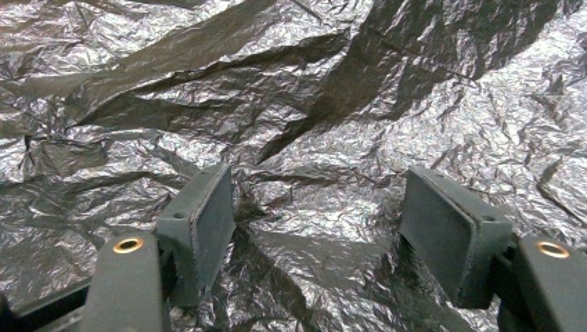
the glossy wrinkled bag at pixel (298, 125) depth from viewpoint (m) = 0.113
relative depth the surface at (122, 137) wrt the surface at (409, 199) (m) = 0.025
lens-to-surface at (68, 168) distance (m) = 0.105
